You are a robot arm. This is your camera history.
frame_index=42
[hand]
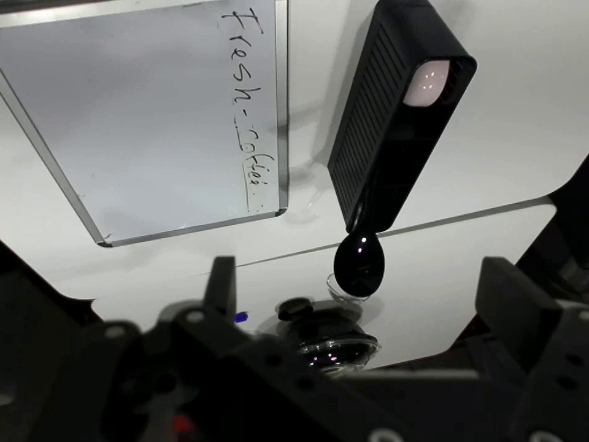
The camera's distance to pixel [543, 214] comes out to 88 cm.
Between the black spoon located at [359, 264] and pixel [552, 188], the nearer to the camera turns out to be the black spoon located at [359, 264].
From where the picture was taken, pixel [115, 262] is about 67 cm away.
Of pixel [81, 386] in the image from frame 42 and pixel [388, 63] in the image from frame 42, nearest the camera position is pixel [81, 386] in the image from frame 42.
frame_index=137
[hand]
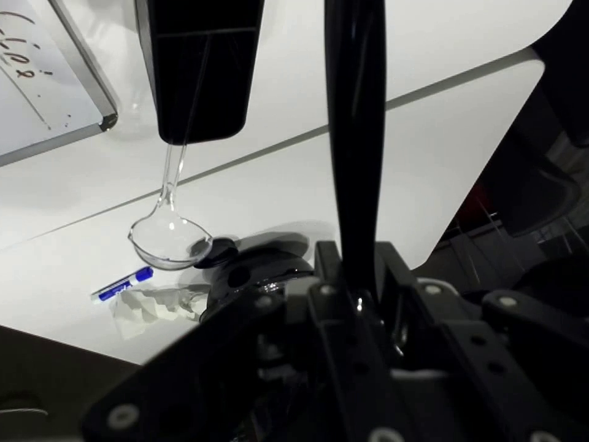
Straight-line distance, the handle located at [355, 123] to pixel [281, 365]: 7 cm.
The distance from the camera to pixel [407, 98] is 56 cm.
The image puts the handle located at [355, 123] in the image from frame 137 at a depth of 12 cm.
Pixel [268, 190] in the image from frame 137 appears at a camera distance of 63 cm.
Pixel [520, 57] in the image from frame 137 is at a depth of 58 cm.
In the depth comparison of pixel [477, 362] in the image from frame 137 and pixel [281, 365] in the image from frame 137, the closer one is pixel [477, 362] in the image from frame 137.
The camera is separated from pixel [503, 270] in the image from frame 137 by 350 cm.
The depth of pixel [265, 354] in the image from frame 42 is 9 cm.
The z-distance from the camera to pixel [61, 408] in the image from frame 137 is 158 cm.
